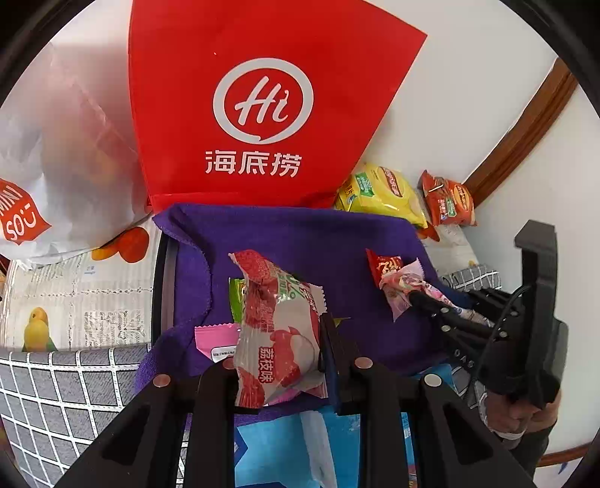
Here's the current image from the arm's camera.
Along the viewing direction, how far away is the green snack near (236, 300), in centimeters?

22.2 cm.

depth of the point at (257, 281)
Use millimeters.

91 mm.

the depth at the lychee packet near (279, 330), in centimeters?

8.7 cm.

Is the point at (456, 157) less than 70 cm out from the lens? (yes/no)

Yes.

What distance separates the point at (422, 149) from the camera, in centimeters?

36.9 cm.

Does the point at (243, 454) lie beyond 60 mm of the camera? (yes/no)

Yes.

